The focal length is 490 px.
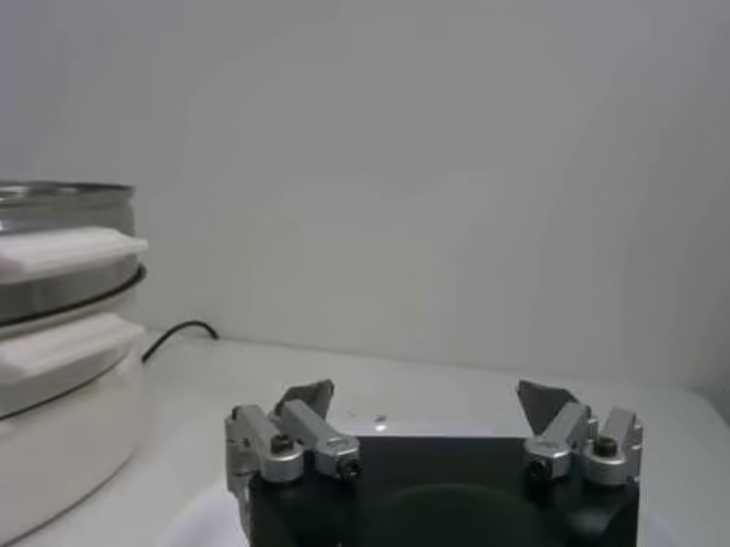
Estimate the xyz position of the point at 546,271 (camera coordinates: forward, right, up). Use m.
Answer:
(0.556, 0.213, 0.003)

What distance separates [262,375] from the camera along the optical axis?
0.59 meters

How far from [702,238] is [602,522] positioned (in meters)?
0.49

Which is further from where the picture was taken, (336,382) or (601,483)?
(336,382)

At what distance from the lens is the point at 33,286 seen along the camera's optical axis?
0.31 m

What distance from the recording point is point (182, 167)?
2.196 feet

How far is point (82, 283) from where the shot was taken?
33.8 centimetres

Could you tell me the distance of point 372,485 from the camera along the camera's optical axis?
0.461ft

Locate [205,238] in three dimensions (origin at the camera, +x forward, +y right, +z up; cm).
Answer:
(68.3, -21.5, 4.8)

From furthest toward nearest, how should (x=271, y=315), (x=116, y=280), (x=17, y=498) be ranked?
(x=271, y=315)
(x=116, y=280)
(x=17, y=498)

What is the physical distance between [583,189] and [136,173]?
584mm

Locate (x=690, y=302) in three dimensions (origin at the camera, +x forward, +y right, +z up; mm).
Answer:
(517, 367, -33)

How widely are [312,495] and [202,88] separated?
611 mm

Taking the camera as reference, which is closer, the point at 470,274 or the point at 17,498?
the point at 17,498

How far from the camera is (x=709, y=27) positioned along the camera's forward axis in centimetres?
45.4

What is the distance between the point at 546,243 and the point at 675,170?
0.15 metres

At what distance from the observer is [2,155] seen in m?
0.76

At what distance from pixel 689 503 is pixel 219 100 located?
65.0cm

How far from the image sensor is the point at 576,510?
0.419 ft

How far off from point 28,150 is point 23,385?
56.4 centimetres

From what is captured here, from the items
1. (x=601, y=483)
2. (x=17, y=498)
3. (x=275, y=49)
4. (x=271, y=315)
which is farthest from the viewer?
(x=271, y=315)

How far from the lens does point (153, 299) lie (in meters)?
0.73

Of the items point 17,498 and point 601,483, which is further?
point 17,498
